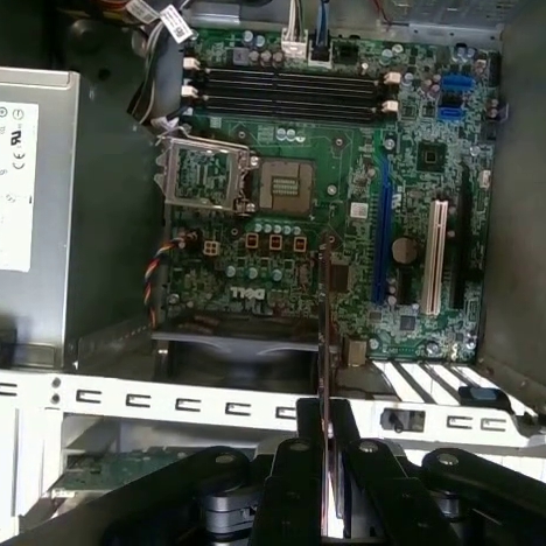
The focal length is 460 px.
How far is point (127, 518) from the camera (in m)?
0.09
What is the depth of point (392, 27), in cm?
36.0
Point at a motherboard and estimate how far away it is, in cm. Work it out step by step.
Pixel: (302, 196)
Endpoints: (165, 189), (488, 209)
Size in the image = √((488 - 165)² + (209 - 189)²) = 324 px
Physical size ≈ 24.4 cm
Depth = focal length × physical size / size in the image = 460 × 24.4 / 324 = 34.6 cm
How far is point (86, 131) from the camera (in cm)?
22.5
